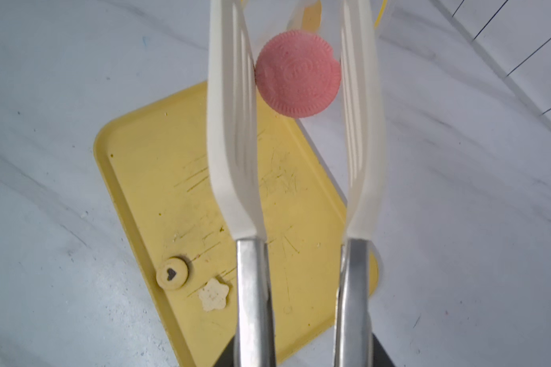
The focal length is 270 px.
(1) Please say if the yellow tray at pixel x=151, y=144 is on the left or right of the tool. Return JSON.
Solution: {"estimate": "left"}
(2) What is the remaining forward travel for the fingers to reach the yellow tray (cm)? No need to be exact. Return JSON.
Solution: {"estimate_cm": 24}
